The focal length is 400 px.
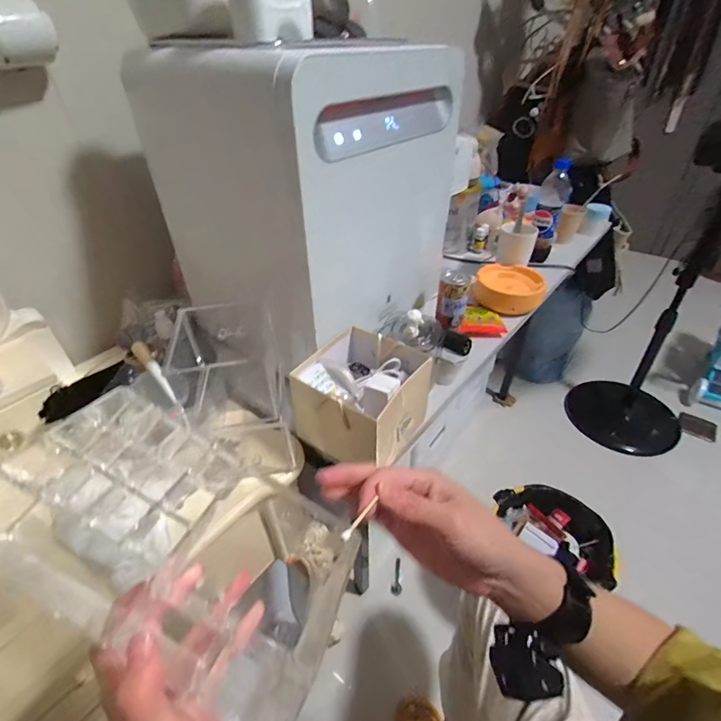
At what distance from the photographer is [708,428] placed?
1.45m

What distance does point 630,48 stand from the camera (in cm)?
109.2

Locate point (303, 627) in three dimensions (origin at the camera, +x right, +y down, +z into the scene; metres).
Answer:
(-0.134, 0.622, 0.927)

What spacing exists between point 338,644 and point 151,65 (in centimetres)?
114.5

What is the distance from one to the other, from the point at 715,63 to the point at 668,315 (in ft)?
3.69

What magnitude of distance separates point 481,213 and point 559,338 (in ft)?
2.55

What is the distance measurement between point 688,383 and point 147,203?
1.97m

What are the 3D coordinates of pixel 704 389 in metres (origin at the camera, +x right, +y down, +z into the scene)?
(1.329, 0.114, 1.542)

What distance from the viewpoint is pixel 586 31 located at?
1.11m

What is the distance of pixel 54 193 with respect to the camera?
2.099 feet

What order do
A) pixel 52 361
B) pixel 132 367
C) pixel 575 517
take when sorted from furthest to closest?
pixel 575 517 > pixel 52 361 > pixel 132 367

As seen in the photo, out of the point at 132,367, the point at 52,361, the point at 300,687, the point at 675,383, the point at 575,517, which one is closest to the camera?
the point at 132,367

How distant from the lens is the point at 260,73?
0.41 metres

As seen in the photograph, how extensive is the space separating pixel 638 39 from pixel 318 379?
4.252 ft

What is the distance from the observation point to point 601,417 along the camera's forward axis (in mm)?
1651

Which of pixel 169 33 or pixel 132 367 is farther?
pixel 132 367

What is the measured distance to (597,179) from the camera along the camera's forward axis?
143.3 centimetres

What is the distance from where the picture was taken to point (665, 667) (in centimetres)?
30.2

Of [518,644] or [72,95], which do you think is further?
[72,95]

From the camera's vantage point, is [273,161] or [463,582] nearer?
[463,582]

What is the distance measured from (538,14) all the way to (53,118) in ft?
4.34

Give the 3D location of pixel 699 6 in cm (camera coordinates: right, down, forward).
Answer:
(138.1, -144.5, 162.5)

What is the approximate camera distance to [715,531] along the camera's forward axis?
1.57 meters
